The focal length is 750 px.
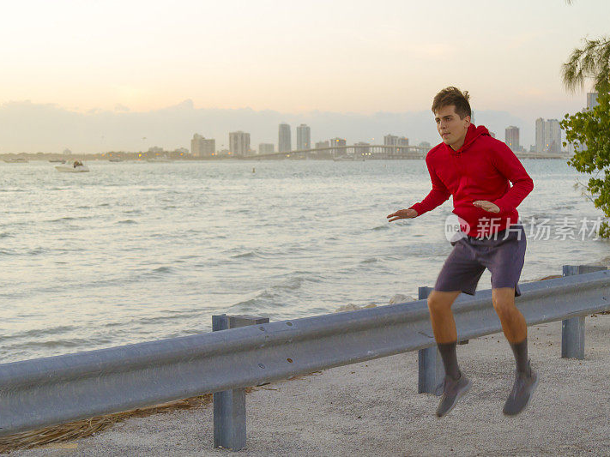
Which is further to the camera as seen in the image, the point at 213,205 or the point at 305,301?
the point at 213,205

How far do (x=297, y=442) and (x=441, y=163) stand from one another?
70.5 inches

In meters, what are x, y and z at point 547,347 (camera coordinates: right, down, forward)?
(2.16, 1.06, 6.74)

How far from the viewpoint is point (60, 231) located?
3278cm

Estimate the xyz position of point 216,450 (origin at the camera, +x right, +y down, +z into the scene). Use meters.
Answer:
(-0.49, 1.23, 4.16)

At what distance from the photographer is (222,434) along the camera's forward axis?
13.7 ft

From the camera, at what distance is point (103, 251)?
24.2 meters

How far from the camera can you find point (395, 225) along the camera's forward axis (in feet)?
106

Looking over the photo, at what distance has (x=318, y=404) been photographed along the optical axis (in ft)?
16.7

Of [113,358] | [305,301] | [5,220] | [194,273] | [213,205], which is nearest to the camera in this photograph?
[113,358]

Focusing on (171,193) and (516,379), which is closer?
(516,379)

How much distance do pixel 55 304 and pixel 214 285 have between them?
3.55 m

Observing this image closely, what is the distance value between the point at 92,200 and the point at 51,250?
36140mm

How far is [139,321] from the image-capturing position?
1196 centimetres

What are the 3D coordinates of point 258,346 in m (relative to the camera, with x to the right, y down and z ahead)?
(-0.25, 0.65, 4.10)

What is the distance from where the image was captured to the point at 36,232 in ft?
105

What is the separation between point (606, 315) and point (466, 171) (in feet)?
16.9

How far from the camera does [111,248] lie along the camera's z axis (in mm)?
25170

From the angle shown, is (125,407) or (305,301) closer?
(125,407)

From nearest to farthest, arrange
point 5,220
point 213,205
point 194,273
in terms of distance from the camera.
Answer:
point 194,273 → point 5,220 → point 213,205

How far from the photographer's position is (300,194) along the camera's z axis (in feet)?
220

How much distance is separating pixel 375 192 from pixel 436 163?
2594 inches

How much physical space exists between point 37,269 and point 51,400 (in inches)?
697
